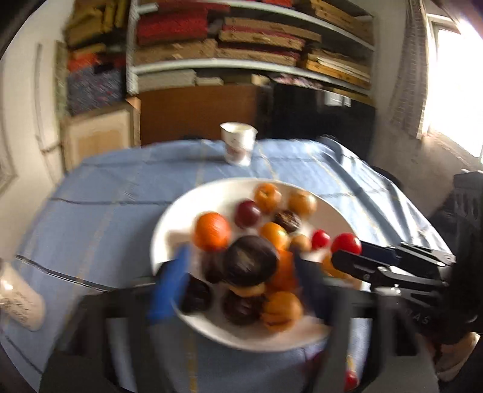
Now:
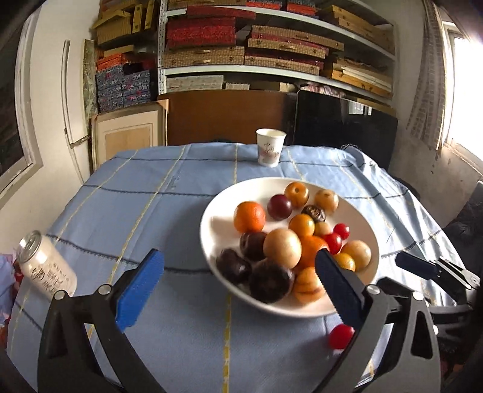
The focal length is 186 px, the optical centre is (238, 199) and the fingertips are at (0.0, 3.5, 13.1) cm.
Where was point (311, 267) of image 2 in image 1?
[282, 291]
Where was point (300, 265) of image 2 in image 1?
[270, 289]
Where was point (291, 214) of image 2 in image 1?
[261, 221]
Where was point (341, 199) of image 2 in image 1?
[319, 200]
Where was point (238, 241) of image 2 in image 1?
[199, 258]
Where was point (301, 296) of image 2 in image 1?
[272, 326]
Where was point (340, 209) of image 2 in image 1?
[317, 211]
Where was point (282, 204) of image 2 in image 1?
[248, 211]
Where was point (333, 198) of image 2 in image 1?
[308, 199]
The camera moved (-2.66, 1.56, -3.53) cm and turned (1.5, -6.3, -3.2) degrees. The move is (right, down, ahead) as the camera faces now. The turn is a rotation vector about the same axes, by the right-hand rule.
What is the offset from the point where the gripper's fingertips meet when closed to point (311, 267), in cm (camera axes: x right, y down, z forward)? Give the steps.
Match in image 1: (282, 291)
Lens distortion: significant, but it mostly cancels in the depth
Without the rotation = (282, 291) rotated by (-1.5, 6.3, 3.2) degrees = (299, 303)
Disparity in y = 303 - 267 = 36 px
Pixels from centre = 303 - 199 = 104 px
Depth = (focal length * move down - pixels from centre * move ahead) / disparity = (186 * 1.56 - 104 * (-3.53)) / 36 = (290.16 - (-367.12)) / 36 = 657.28 / 36 = 18.3 cm
Right of the camera ~ 7.8 cm
Down from the camera ~ 7.4 cm
Offset = (right, down, depth) - fingertips = (7.8, 7.4, 18.3) - (0.0, 3.5, 13.1) = (7.8, 3.9, 5.2) cm
Would the fingertips close on that exact spot? no
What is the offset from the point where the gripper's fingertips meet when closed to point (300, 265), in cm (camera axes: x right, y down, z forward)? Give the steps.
Match in image 1: (270, 289)
Lens distortion: small
Without the rotation = (270, 289) rotated by (-1.5, 6.3, 3.2) degrees = (287, 300)
Disparity in y = 300 - 265 = 35 px
Pixels from centre = 300 - 199 = 101 px
Depth = (focal length * move down - pixels from centre * move ahead) / disparity = (186 * 1.56 - 101 * (-3.53)) / 35 = (290.16 - (-356.53)) / 35 = 646.69 / 35 = 18.5 cm
Right of the camera ~ 6.7 cm
Down from the camera ~ 7.2 cm
Offset = (right, down, depth) - fingertips = (6.7, 7.2, 18.5) - (0.0, 3.5, 13.1) = (6.7, 3.7, 5.4) cm
Would the fingertips close on that exact spot? no
